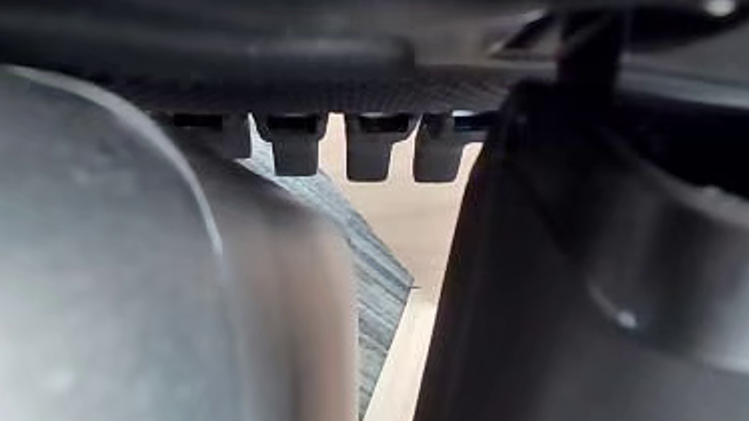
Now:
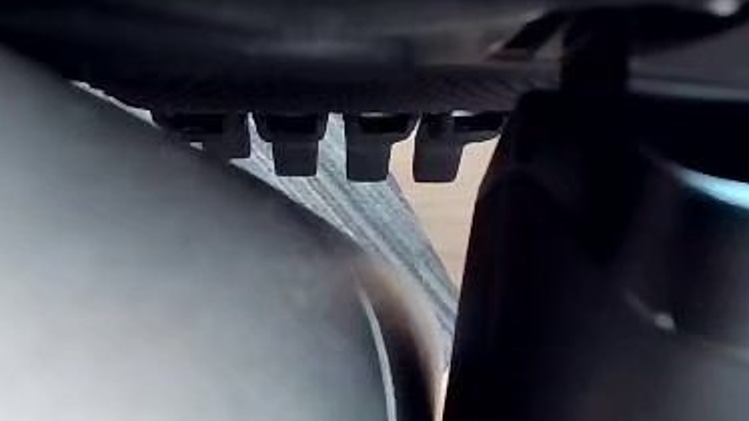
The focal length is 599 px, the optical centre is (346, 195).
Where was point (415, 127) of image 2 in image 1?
on the gripper
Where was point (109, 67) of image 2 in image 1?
on the gripper
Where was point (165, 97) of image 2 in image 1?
on the gripper
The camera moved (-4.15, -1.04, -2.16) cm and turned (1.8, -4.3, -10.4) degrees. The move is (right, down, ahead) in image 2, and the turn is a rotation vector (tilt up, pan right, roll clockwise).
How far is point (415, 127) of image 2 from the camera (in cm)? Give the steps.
Same point in image 1: it moves with the camera, so can't triangulate
Depth ~ 11.5 cm
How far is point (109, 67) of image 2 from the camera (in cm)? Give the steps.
Same point in image 1: it moves with the camera, so can't triangulate
Depth ~ 6.5 cm
